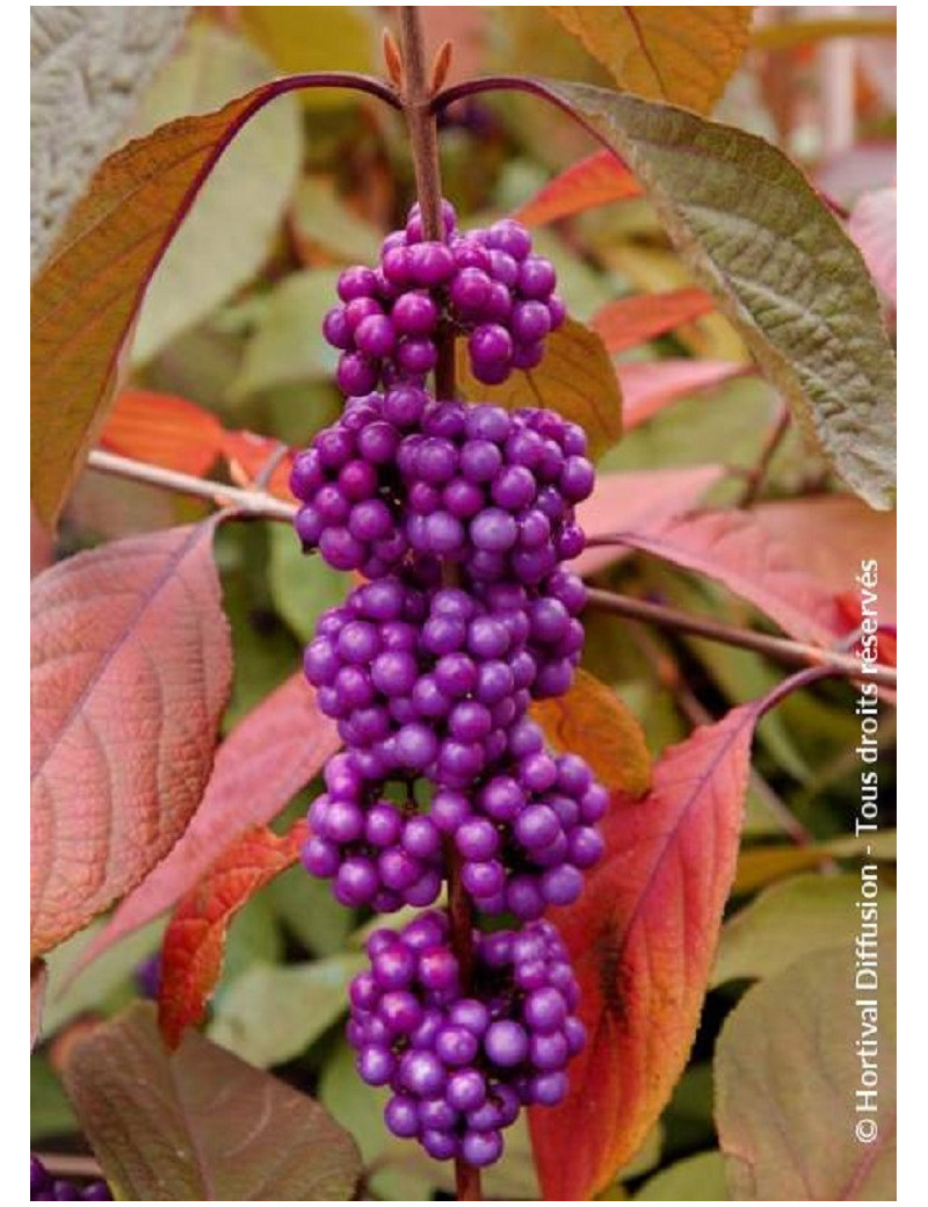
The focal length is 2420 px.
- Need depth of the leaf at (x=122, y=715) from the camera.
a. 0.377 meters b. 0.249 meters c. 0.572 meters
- b
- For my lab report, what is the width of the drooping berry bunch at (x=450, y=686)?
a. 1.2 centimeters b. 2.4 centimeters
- b
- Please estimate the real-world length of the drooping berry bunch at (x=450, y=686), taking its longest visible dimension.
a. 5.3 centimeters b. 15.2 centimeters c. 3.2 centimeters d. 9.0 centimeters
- d
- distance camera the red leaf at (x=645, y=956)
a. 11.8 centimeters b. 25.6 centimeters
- b
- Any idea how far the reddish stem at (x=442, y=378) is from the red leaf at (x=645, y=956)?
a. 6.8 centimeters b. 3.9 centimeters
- a
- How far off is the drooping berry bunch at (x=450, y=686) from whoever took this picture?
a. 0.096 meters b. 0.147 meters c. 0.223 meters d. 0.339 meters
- c
